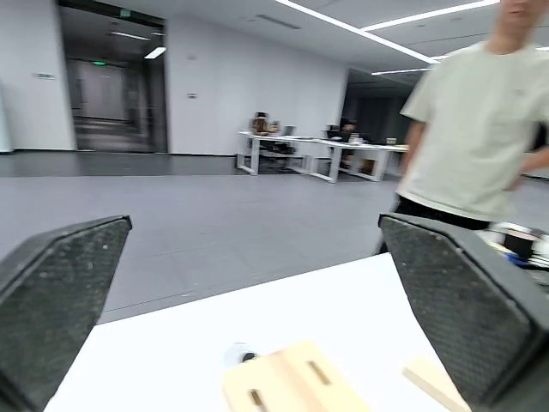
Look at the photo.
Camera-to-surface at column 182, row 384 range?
Around 33.1 cm.
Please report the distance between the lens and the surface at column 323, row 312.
Around 50.0 cm.
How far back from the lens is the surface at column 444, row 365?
Around 6.8 cm.
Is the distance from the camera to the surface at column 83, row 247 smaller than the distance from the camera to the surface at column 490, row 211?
Yes.
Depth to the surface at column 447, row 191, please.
Around 102.3 cm.
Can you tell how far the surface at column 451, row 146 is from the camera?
Around 98.5 cm.
